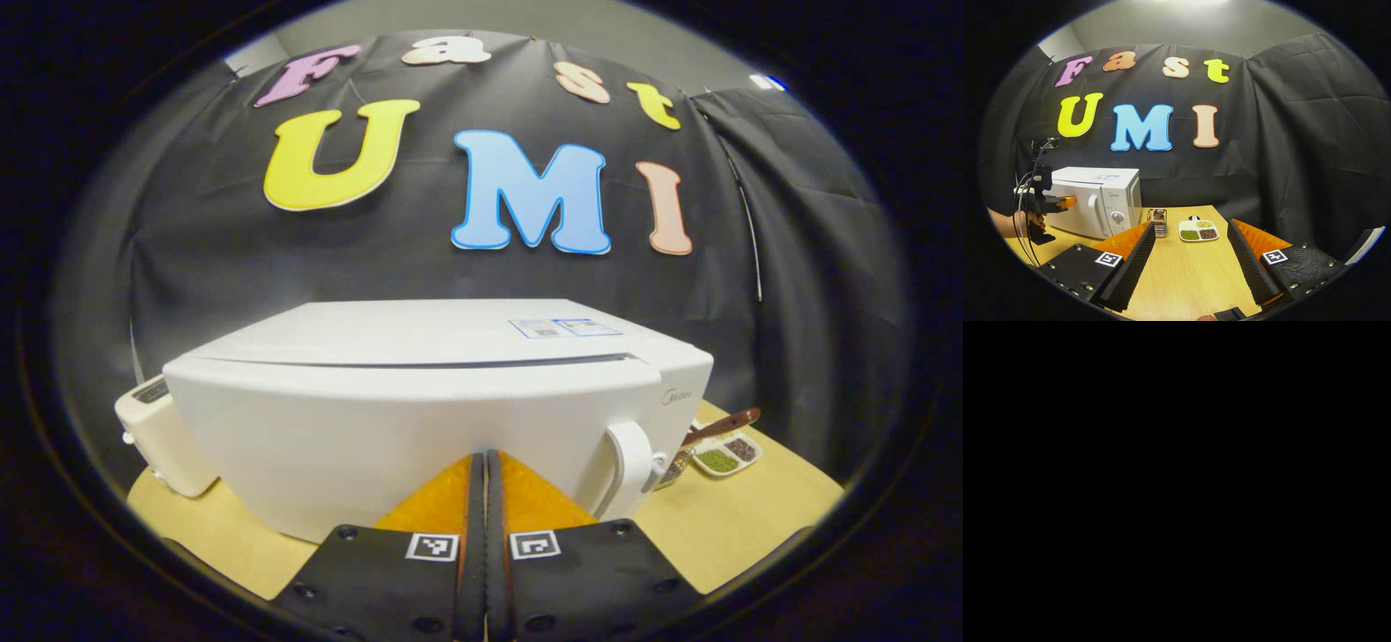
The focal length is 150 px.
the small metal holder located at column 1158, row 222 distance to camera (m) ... 0.486
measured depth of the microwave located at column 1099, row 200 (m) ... 0.391
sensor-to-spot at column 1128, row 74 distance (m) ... 0.752
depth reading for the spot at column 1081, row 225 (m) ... 0.390
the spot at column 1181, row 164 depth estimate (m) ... 0.829
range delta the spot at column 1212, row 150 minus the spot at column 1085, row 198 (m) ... 0.469
